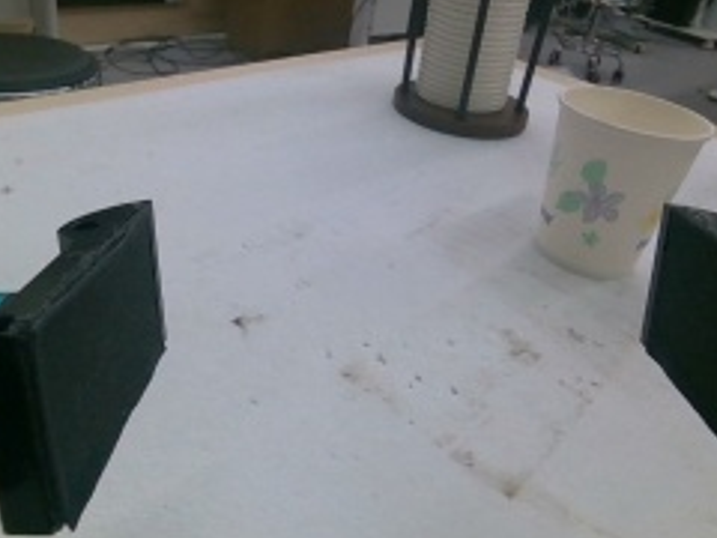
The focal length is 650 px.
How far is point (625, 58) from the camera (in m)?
3.73
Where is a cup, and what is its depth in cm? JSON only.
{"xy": [616, 177], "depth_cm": 30.0}
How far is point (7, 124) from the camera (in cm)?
39.6
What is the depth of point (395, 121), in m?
0.49
